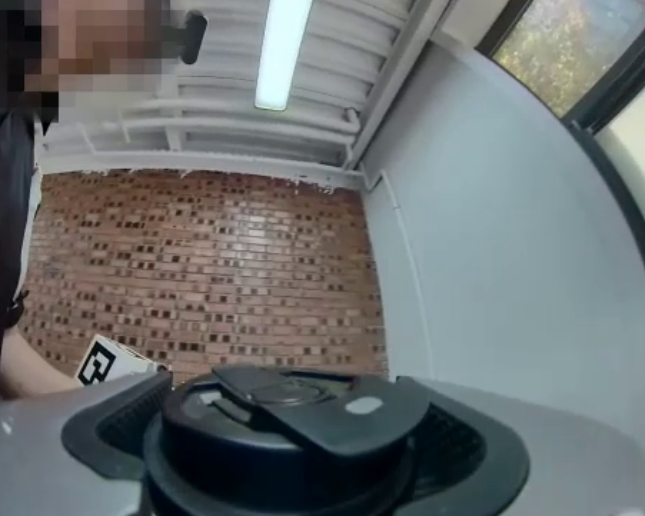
depth at the lid at pixel (283,463): 0.05 metres
the point at (353,335) distance from viewpoint: 1.36 metres
front-most of the point at (186,166), the point at (248,106): The point at (248,106)
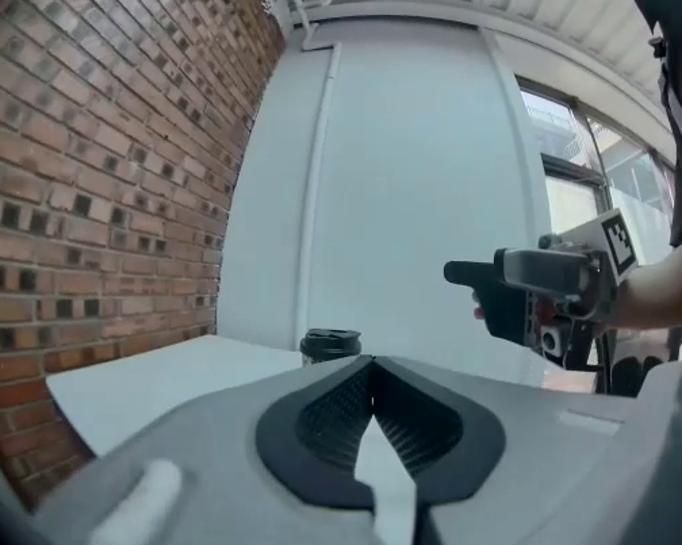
depth at the cup at pixel (329,345): 0.26 metres
the point at (475,208) distance from viewpoint: 0.63 metres
front-most of the point at (336,192), the point at (418,391): The point at (418,391)
